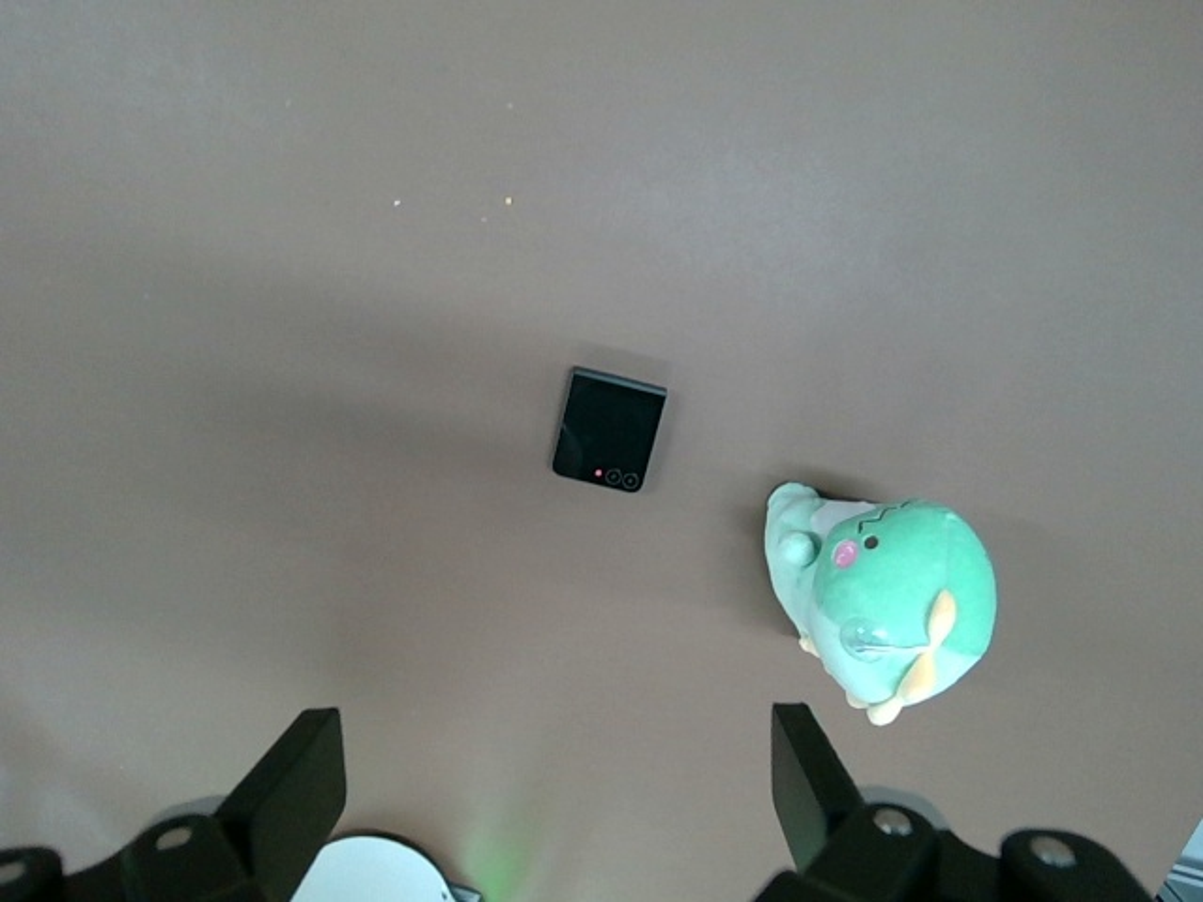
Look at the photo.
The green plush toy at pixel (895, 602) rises 18.2 centimeters from the table.
